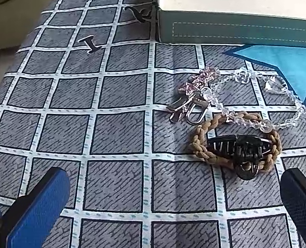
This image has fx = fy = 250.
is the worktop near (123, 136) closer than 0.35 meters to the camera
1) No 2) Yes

2

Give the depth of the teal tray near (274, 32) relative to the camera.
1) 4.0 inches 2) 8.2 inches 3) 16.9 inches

2

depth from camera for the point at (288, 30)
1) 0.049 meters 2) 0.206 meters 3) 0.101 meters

2

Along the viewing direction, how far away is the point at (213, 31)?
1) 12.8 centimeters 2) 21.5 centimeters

2

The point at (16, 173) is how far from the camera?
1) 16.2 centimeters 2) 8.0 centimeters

1

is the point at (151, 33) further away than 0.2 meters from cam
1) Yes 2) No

1

